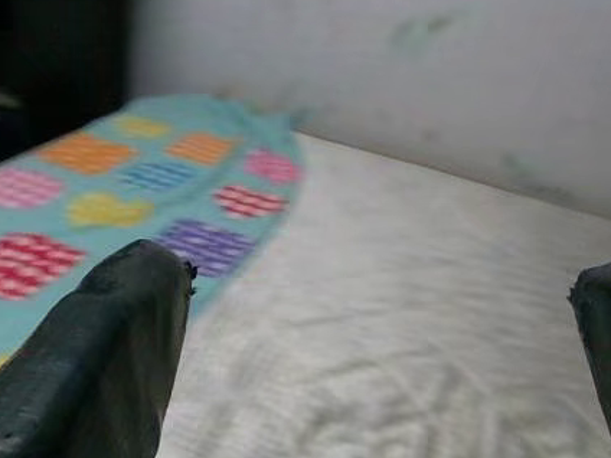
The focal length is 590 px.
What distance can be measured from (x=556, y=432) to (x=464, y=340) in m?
0.169

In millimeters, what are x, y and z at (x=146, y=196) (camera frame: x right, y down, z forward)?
(-260, -53, 981)

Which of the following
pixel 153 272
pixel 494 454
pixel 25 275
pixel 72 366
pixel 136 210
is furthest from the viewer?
pixel 136 210

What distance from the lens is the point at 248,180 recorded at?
3.604ft

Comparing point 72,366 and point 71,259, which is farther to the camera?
point 71,259

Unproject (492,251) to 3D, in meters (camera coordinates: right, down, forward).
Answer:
(0.330, 0.039, 1.020)

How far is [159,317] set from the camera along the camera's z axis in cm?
8.3

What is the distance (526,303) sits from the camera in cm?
88.6

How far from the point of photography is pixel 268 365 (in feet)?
2.229

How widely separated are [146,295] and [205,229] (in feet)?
2.814

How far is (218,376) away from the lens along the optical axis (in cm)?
65.1

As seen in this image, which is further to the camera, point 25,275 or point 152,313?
point 25,275

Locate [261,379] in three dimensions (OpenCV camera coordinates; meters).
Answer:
(-0.049, 0.169, 0.656)

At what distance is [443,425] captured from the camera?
2.079ft

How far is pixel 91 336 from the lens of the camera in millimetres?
67

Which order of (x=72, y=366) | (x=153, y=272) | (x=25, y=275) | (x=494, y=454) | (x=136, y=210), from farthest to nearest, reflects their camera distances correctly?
(x=136, y=210) → (x=25, y=275) → (x=494, y=454) → (x=153, y=272) → (x=72, y=366)

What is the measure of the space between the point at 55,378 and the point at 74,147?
3.634 feet

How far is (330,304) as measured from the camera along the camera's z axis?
806mm

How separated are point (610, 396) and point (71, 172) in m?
1.027

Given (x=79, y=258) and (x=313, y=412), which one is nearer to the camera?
(x=313, y=412)

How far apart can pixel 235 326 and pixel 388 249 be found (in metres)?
0.335

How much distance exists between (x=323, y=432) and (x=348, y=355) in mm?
132

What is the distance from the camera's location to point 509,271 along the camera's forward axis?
966 millimetres
